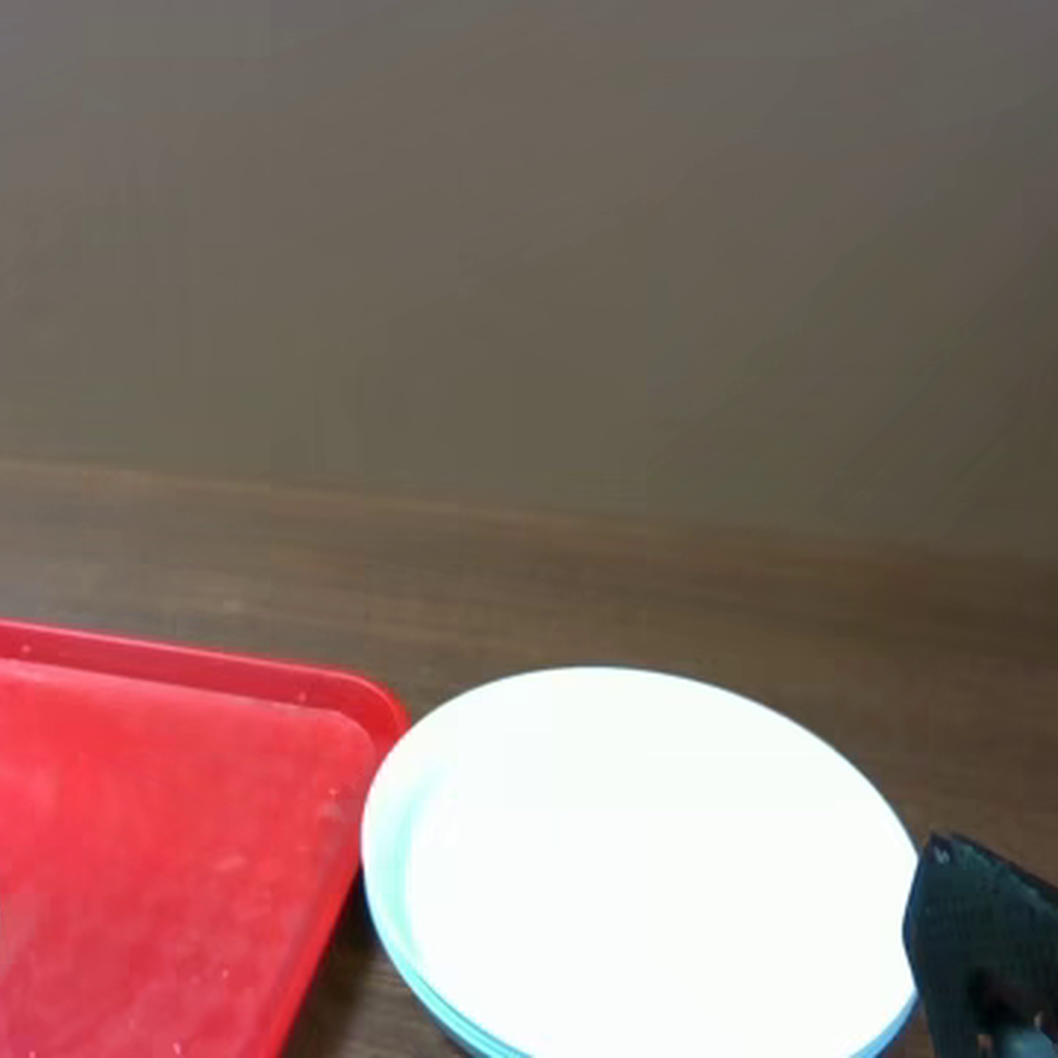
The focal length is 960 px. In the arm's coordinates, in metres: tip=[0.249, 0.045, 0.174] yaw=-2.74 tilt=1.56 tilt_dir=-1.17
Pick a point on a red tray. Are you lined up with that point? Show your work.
Red tray: at (239, 759)
Going straight down, the gripper lands: below the image
Error right in the image: about -0.086 m
Error up in the image: about 0.245 m
Image right, in the arm's axes = (cos(yaw), sin(yaw)) = (cos(-2.74), sin(-2.74)) = (-0.920, -0.391)
Image up, in the arm's axes = (-sin(yaw), cos(yaw)) = (0.391, -0.920)
Move = error right * image right + error up * image up = -0.086 * (-0.920, -0.391) + 0.245 * (0.391, -0.920) = (0.175, -0.192) m
Goal = tip + move = (0.249, 0.045) + (0.175, -0.192) = (0.424, -0.147) m
Distance to move = sqrt(0.175^2 + (-0.192)^2) = 0.260 m
Lined up (within 0.02 m)? 0.260 >= 0.02, so no
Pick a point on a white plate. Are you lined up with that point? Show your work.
White plate: at (639, 853)
Going straight down, the gripper lands: below the image
Error right in the image: about 0.071 m
Error up in the image: about 0.195 m
Image right, in the arm's axes = (cos(yaw), sin(yaw)) = (cos(-2.74), sin(-2.74)) = (-0.920, -0.391)
Image up, in the arm's axes = (-sin(yaw), cos(yaw)) = (0.391, -0.920)
Move = error right * image right + error up * image up = 0.071 * (-0.920, -0.391) + 0.195 * (0.391, -0.920) = (0.011, -0.207) m
Goal = tip + move = (0.249, 0.045) + (0.011, -0.207) = (0.260, -0.162) m
Distance to move = sqrt(0.011^2 + (-0.207)^2) = 0.207 m
Lined up (within 0.02 m)? 0.207 >= 0.02, so no
